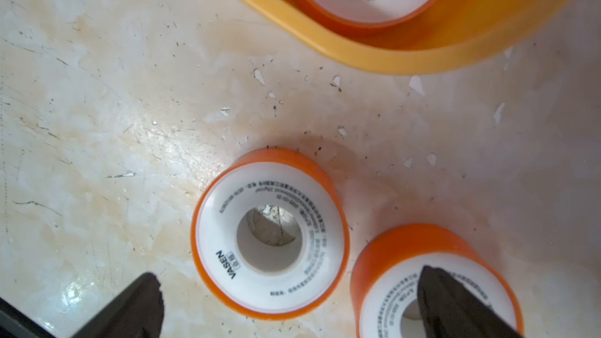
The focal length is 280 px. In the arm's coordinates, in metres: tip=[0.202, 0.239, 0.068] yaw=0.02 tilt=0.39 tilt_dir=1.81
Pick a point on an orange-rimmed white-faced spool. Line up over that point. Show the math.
Orange-rimmed white-faced spool: at (268, 282)
Going straight down, the gripper lands at: (301, 239)
Error right in the image ≈ -0.015 m
Error up in the image ≈ -0.021 m
Image right, in the arm's axes = (cos(yaw), sin(yaw)) = (cos(0.02), sin(0.02)) = (1.000, 0.020)
Image up, in the arm's axes = (-sin(yaw), cos(yaw)) = (-0.020, 1.000)
Move = error right × image right + error up × image up = -0.015 × (1.000, 0.020) + (-0.021) × (-0.020, 1.000) = (-0.015, -0.021) m
Target = tip + move = (0.202, 0.239) + (-0.015, -0.021) = (0.187, 0.218) m
Length of the move = √((-0.015)² + (-0.021)²) = 0.026 m
Lined up to begin with (within 0.02 m)? 0.026 ≥ 0.02, so no
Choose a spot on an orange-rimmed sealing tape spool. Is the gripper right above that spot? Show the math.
Orange-rimmed sealing tape spool: at (358, 0)
Going straight down, the gripper lands at: (301, 239)
Error right in the image ≈ 0.022 m
Error up in the image ≈ 0.096 m
Image right, in the arm's axes = (cos(yaw), sin(yaw)) = (cos(0.02), sin(0.02)) = (1.000, 0.020)
Image up, in the arm's axes = (-sin(yaw), cos(yaw)) = (-0.020, 1.000)
Move = error right × image right + error up × image up = 0.022 × (1.000, 0.020) + 0.096 × (-0.020, 1.000) = (0.020, 0.096) m
Target = tip + move = (0.202, 0.239) + (0.020, 0.096) = (0.222, 0.335) m
Length of the move = √(0.020² + 0.096²) = 0.098 m
Lined up (within 0.02 m)? 0.098 ≥ 0.02, so no
